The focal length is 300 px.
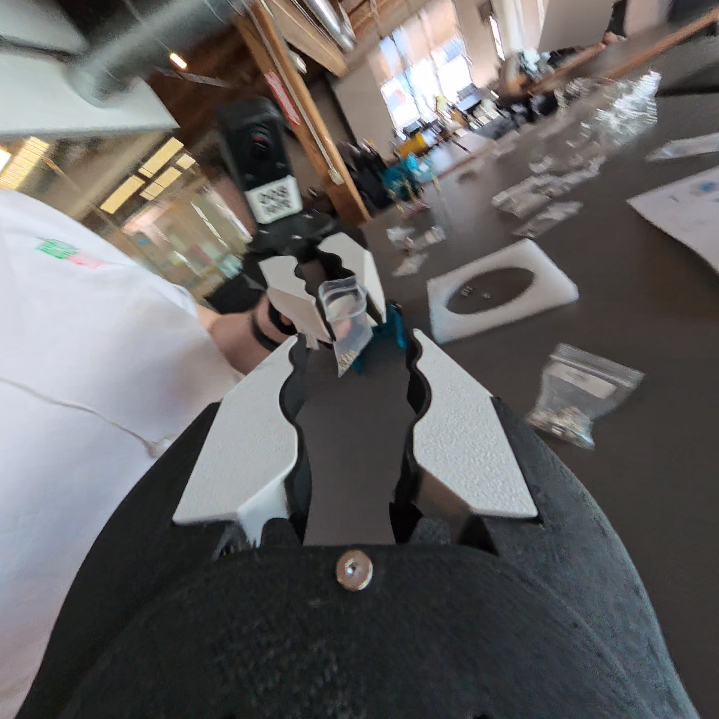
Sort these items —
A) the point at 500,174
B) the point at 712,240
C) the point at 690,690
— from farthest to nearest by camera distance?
the point at 500,174
the point at 712,240
the point at 690,690

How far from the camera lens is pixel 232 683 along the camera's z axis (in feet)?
0.13

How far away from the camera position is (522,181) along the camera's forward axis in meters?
0.49

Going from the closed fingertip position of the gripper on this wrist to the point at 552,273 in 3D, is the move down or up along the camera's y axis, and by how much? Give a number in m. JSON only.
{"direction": "up", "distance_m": 0.062}

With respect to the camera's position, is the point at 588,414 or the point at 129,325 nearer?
the point at 588,414

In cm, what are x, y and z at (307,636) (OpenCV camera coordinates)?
(-0.7, 4.0, 4.3)

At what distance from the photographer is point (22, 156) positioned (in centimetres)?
281.5

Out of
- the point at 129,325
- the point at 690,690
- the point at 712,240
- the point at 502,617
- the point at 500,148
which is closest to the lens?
the point at 502,617

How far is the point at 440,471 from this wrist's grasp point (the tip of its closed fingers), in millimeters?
94

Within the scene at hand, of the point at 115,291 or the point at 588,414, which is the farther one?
the point at 115,291

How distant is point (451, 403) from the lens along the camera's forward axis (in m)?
0.09

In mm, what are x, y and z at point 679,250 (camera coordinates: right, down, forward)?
(241, -82, 227)

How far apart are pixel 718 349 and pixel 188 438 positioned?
0.26 metres

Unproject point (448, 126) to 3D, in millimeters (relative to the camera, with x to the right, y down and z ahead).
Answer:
(1084, -2854, 3694)

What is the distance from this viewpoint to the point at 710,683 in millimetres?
94

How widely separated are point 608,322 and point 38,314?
410 mm

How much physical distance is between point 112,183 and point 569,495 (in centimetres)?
543.3

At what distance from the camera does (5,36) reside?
7.048 ft

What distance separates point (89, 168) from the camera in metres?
3.68

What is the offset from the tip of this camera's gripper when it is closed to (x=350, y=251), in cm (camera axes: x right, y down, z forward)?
(-0.5, -6.2, 5.6)

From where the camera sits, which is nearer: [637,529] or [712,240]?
[637,529]

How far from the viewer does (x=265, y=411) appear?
88 millimetres

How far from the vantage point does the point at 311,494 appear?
0.23 metres

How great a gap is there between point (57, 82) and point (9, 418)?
3.84 meters

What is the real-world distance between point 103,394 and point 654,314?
385 millimetres

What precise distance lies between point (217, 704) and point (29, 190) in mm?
5038

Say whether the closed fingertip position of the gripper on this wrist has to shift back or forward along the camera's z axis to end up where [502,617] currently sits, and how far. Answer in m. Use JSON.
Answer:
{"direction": "back", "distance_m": 0.108}
